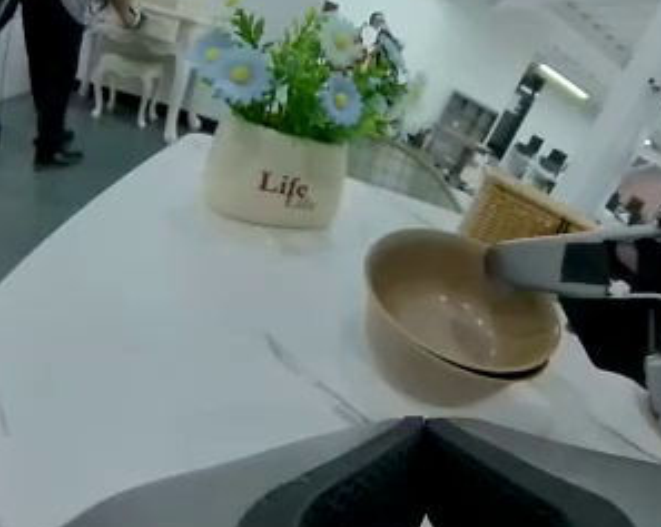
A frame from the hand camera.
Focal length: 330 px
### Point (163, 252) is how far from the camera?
Around 22 cm.

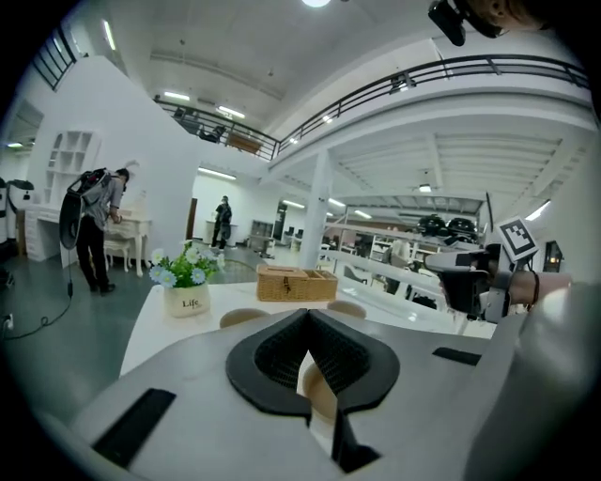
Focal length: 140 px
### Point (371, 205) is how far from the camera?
Around 206 cm.

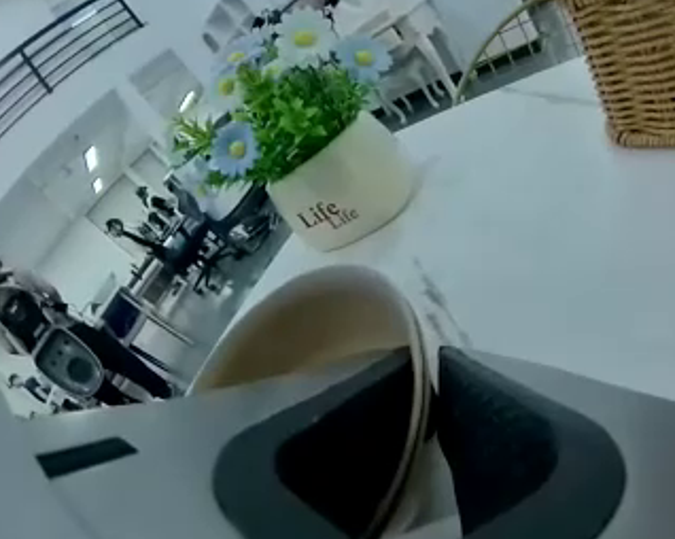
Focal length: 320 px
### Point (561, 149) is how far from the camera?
Around 15 cm.

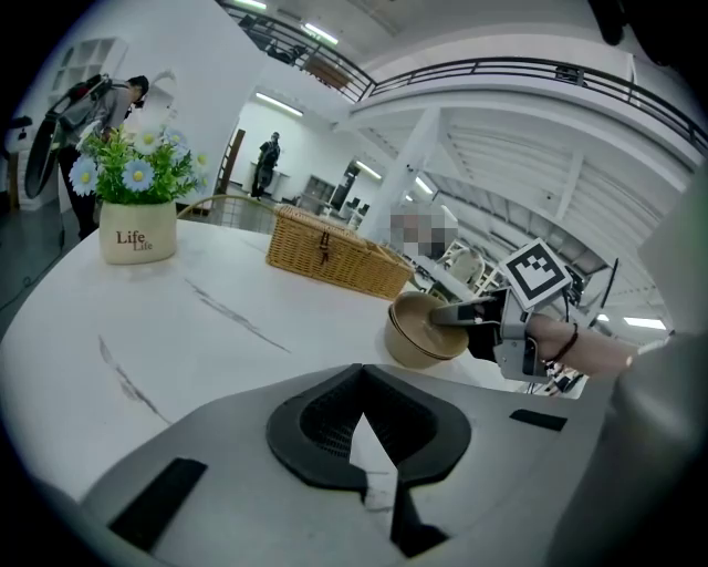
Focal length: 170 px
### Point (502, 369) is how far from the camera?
Around 15 cm.

